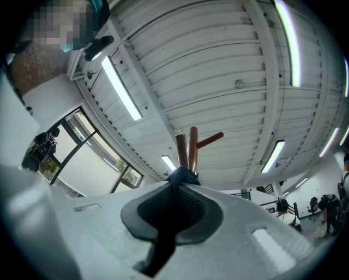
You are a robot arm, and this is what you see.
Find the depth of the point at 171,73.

1.05 metres

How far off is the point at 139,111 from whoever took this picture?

1.27 metres

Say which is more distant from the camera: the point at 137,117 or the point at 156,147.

the point at 156,147

